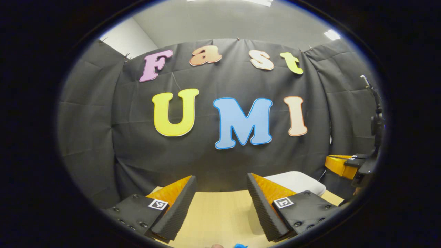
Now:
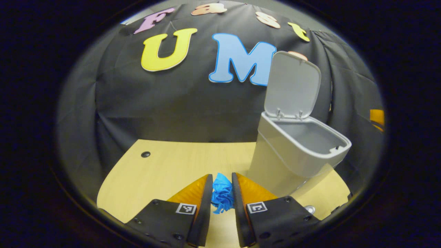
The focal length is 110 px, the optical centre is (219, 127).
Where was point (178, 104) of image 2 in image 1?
[192, 164]
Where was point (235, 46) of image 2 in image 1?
[234, 111]
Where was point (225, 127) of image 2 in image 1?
[232, 180]
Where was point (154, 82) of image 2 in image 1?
[169, 145]
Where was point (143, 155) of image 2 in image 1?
hidden
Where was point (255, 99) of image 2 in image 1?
[258, 155]
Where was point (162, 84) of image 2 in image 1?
[177, 148]
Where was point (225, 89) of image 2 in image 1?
[230, 152]
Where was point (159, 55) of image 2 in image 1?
[170, 121]
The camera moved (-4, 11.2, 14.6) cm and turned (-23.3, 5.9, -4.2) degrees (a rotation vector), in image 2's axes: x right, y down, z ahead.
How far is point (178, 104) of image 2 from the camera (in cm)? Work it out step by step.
In image 1: (192, 164)
Lens distortion: too large to triangulate
Estimated depth ≈ 53.0 cm
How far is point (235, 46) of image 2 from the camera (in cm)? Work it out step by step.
In image 1: (234, 111)
Lens distortion: too large to triangulate
Estimated depth ≈ 40.7 cm
